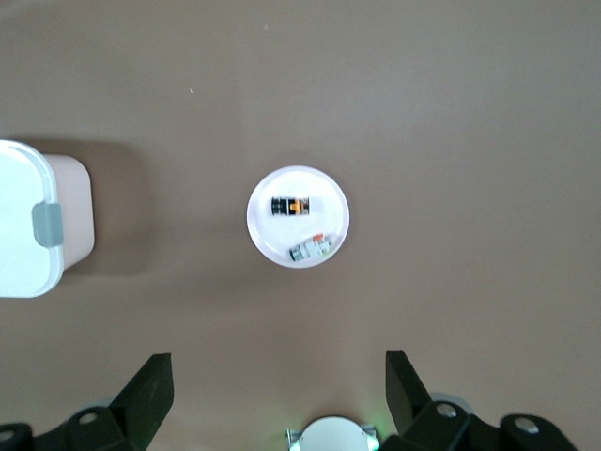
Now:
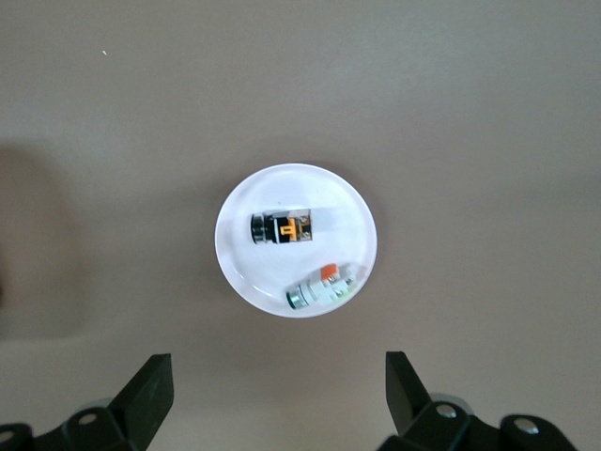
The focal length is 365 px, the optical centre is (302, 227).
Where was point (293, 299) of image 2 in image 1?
[294, 254]
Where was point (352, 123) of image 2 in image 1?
[339, 145]
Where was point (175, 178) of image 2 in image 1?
[225, 170]
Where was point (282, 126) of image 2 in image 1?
[295, 143]
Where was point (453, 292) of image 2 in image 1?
[397, 259]
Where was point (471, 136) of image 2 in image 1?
[411, 159]
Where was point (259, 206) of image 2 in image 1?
[277, 192]
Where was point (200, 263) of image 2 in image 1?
[234, 228]
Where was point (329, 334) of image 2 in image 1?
[315, 283]
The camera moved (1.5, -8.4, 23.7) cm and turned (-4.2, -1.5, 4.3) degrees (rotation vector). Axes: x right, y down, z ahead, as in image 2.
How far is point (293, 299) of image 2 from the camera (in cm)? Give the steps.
In image 1: (294, 254)
Lens distortion: small
Corrected for the turn = (294, 254) rotated by (4.2, 1.5, -4.3) degrees = (305, 227)
Shift in y = 227 - 299 = -72 px
Pixels from centre = 227 - 227 = 0 px
Depth = (focal length * move down - pixels from centre * move ahead) / shift = (365 * (-8.4) - 0 * 23.7) / (-72) = (-3066 - 0) / (-72) = -3066 / (-72) = 42.6 cm
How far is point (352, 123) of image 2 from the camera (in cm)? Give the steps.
In image 1: (339, 145)
Lens distortion: small
Corrected for the turn = (339, 145) rotated by (4.2, 1.5, -4.3) degrees = (342, 113)
Shift in x = 342 - 352 = -10 px
Pixels from centre = 342 - 302 = 40 px
Depth = (focal length * move right - pixels from centre * move ahead) / shift = (365 * 1.5 - 40 * 23.7) / (-10) = (547.5 - 948) / (-10) = -400.5 / (-10) = 40.0 cm
